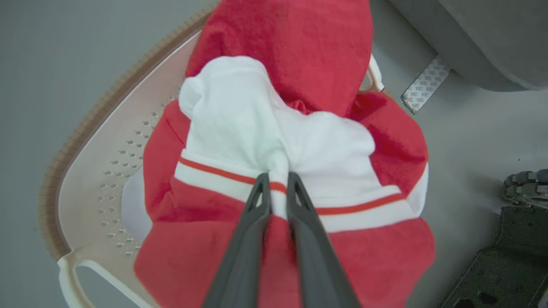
Prompt: How far does the clothing at (299,47) lie from the point of view of this shot in m?
Response: 0.172 m

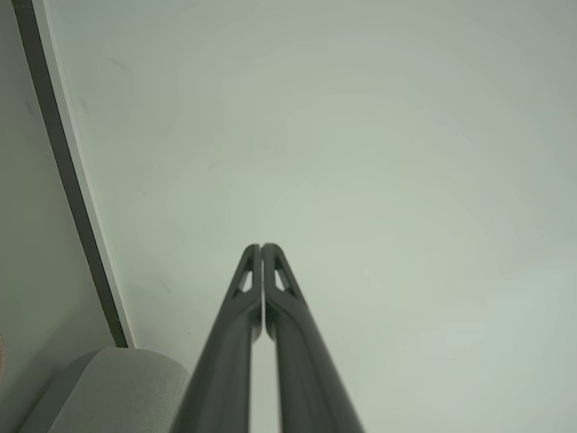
Prompt: How far does the spot at pixel (404,137) lie from the point of view of this shot in m?
Response: 0.673 m

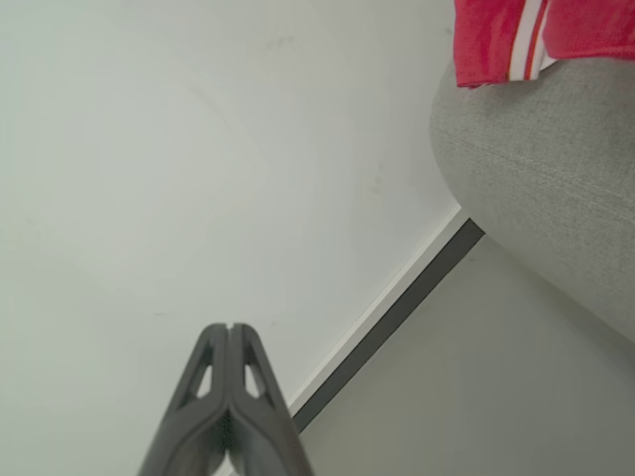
Prompt: How far does the spot at pixel (135,257) lie from the point of view of this shot in m?
Response: 0.669 m

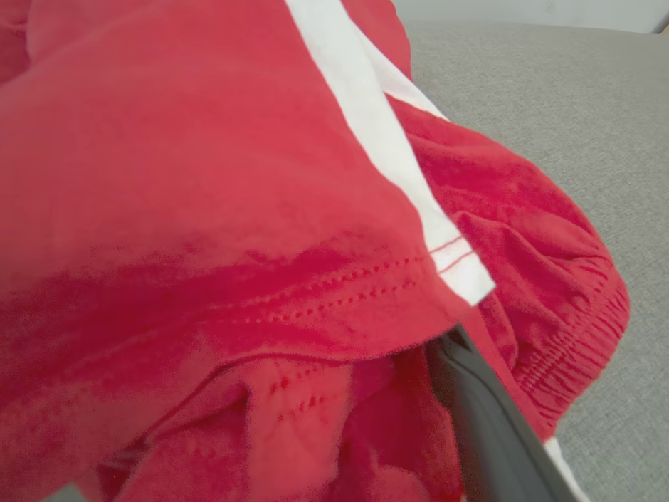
Prompt: How far does the spot at pixel (504,161) lie from the point of view of this shot in m?
Response: 0.129 m

